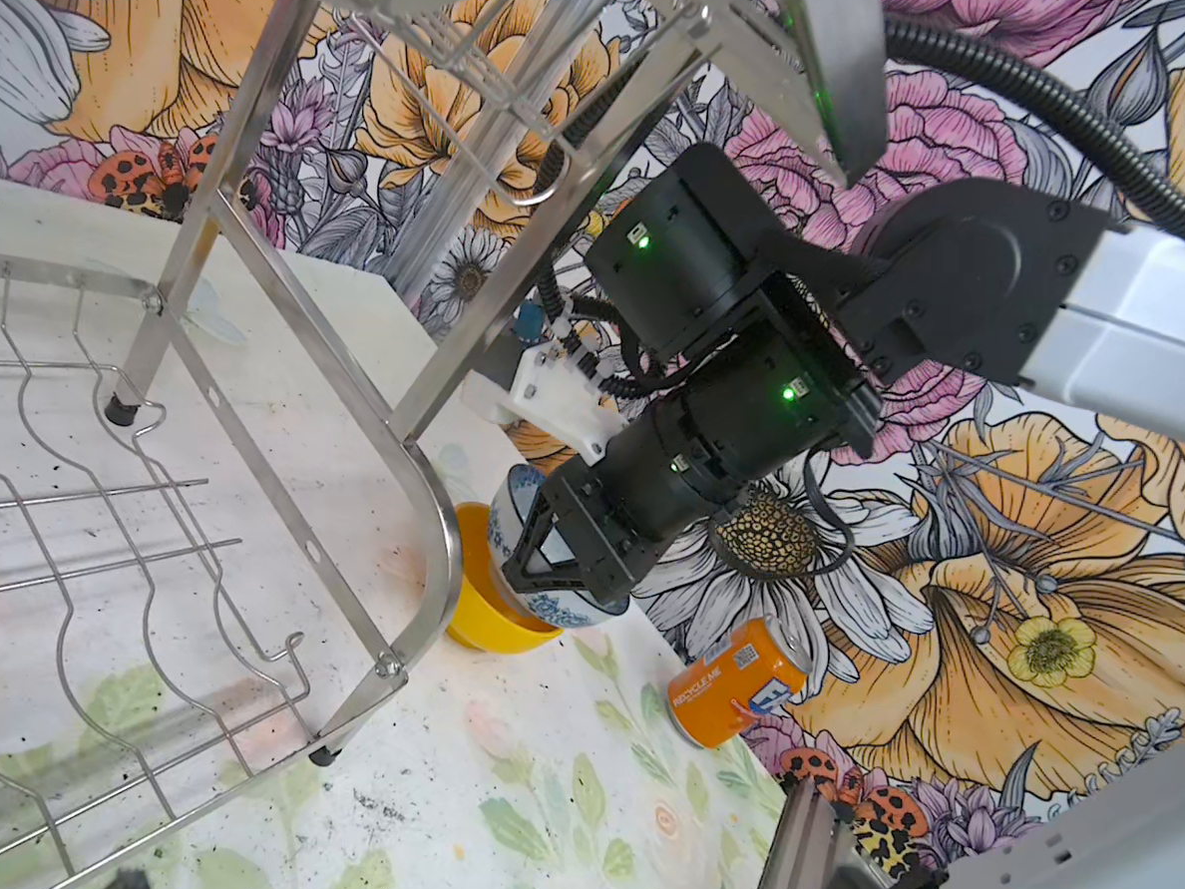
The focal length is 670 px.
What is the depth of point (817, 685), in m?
0.692
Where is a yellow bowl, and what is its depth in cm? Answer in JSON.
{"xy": [493, 629], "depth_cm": 44.8}
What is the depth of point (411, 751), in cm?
39.2
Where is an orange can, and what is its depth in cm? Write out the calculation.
Position in the image: (752, 669)
Edge pixels: (679, 727), (790, 644)
Span in pixels = sqrt((790 - 679)^2 + (727 - 644)^2) = 139 px
Physical span ≈ 11.7 cm
Distance = focal length * physical span / span in pixels = 670 * 11.7 / 139 = 56.4 cm
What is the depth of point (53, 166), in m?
0.527
